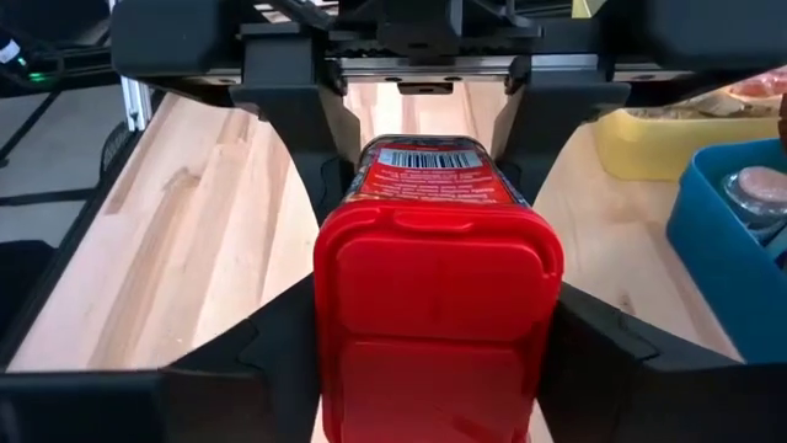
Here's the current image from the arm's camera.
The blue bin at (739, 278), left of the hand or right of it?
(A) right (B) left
A

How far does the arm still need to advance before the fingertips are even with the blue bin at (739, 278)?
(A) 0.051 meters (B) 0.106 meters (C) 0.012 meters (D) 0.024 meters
B

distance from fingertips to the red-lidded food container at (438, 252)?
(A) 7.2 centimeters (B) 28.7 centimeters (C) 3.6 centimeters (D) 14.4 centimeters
C

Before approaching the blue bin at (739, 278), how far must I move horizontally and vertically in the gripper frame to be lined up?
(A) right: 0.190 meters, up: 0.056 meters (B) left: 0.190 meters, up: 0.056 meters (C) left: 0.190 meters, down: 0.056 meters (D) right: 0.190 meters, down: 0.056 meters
D

